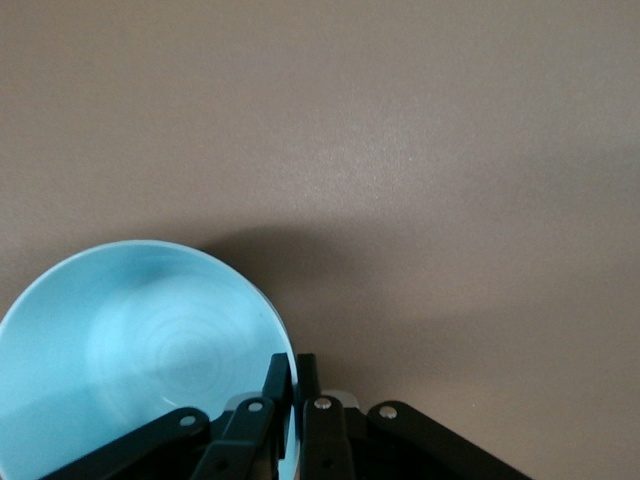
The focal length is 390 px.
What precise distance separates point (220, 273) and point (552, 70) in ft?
0.575

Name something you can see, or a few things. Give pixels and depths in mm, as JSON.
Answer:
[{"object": "light blue bowl", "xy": [131, 350], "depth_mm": 163}]

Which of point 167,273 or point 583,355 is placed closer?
point 167,273

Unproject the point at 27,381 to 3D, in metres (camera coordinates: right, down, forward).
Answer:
(-0.103, 0.049, 0.134)

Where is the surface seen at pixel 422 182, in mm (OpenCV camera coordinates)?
(46, -27, 176)

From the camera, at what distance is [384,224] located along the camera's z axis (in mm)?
176

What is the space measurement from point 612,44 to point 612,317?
12.8 cm

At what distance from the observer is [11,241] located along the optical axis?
16.9 cm

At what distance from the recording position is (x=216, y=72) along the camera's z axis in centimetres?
16.9

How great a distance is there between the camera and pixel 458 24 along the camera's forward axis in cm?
17.3

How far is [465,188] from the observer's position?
17.7 centimetres

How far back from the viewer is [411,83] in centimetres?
17.3

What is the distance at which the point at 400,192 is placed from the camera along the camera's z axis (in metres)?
0.176

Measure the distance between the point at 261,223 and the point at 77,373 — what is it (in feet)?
0.310

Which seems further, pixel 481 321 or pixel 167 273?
pixel 481 321

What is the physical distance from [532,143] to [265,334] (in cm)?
14.9

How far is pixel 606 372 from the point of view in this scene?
18.6cm
